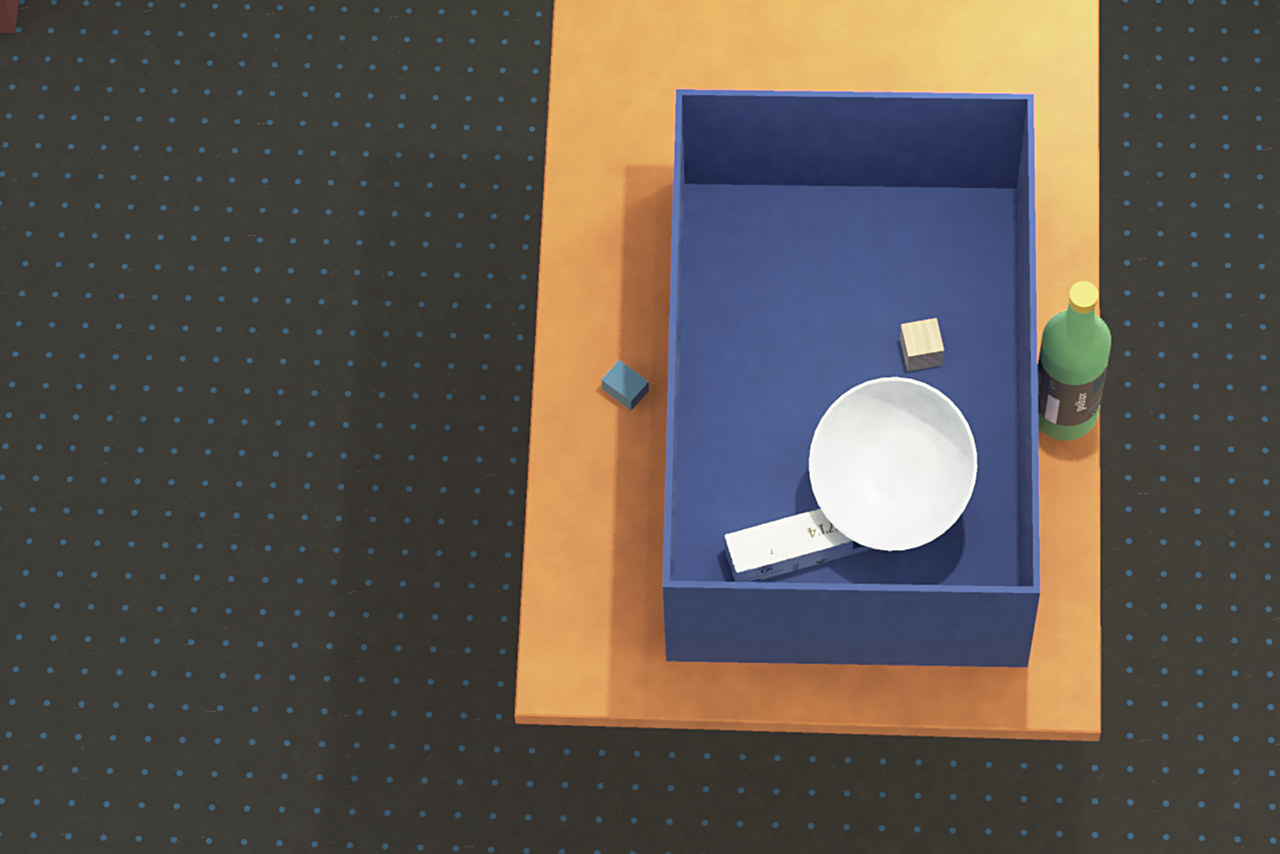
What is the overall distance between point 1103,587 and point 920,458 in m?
1.042

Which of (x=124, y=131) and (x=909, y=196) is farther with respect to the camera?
(x=124, y=131)

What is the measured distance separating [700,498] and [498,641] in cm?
96.1

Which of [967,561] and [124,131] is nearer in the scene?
[967,561]

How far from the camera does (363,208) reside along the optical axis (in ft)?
19.870

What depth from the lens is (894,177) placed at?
16.465 feet

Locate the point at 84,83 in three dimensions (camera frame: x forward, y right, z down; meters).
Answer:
(6.147, -0.786, -0.486)

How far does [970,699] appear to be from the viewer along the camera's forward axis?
4783 millimetres

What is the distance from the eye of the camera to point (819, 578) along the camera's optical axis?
4842 millimetres

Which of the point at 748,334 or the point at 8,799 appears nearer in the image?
the point at 748,334

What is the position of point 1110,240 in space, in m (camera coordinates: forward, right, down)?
(6.011, 0.651, -0.258)

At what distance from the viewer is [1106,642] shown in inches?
227.08

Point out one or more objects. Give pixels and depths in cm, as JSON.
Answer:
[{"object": "bowl", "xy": [893, 463], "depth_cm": 483.0}]

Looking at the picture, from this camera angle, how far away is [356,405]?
19.466 ft

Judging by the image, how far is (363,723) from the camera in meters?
5.744

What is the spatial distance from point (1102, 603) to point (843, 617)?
118.6 cm

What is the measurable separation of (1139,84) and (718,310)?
1.331 meters

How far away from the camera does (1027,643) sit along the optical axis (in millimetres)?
4730
